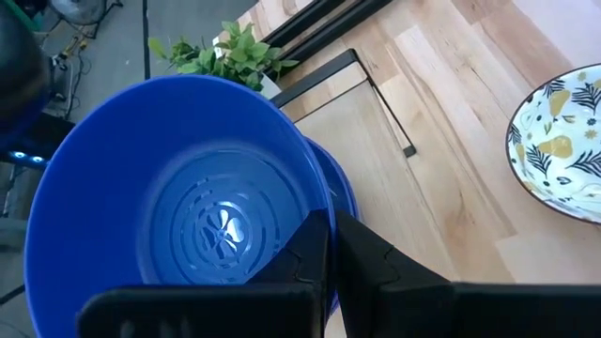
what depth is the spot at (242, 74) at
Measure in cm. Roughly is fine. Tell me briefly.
It's about 34 cm away.
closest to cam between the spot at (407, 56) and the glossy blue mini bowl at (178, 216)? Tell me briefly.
I'd say the glossy blue mini bowl at (178, 216).
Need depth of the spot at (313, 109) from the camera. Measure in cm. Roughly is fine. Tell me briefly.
Roughly 24 cm from the viewpoint.
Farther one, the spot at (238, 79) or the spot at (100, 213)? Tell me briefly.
That's the spot at (238, 79).
